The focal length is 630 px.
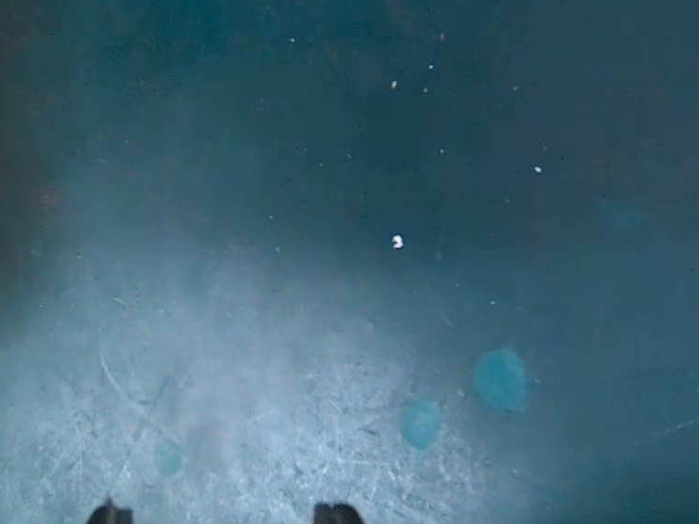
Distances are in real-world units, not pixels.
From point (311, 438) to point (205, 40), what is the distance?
0.431ft

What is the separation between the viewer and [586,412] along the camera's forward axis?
0.228m

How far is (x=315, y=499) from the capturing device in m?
0.224

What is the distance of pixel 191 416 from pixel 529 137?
14.0 cm

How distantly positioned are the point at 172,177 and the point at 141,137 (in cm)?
1.7

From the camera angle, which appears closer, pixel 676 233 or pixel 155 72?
pixel 155 72

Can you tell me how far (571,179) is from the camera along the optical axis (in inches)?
8.63

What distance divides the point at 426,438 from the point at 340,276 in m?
0.057

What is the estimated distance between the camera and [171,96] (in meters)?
0.203

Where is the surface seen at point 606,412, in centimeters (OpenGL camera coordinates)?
(7.6, -4.3, -22.9)

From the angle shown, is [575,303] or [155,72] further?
[575,303]

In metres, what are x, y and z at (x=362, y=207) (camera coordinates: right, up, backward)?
(0.002, 0.018, -0.214)

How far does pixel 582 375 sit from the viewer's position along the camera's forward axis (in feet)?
0.744

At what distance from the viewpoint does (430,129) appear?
0.213 meters

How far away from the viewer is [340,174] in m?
0.212

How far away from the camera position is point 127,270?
20.8cm

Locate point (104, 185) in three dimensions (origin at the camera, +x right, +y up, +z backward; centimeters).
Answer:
(-8.5, 2.5, -20.4)

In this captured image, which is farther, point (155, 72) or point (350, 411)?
point (350, 411)

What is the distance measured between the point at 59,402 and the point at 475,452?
14.2cm

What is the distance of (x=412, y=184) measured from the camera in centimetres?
21.4

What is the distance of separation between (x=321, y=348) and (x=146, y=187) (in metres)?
0.078
